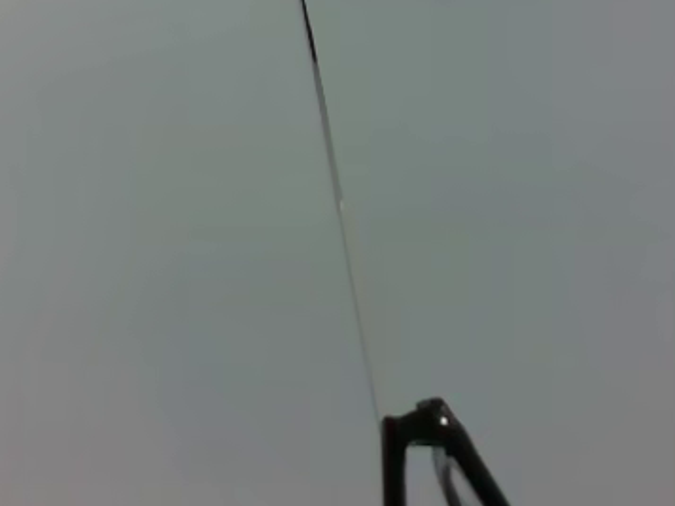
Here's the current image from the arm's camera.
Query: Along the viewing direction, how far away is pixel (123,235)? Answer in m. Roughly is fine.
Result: Its depth is about 0.80 m.
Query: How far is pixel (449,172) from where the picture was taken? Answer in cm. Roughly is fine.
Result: 80 cm.
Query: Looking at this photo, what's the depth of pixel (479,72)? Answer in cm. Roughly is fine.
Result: It's about 81 cm away.
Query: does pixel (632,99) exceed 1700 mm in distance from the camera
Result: no
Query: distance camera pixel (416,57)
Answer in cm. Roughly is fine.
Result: Its depth is about 81 cm.
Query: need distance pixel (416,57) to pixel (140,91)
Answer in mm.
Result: ~200 mm
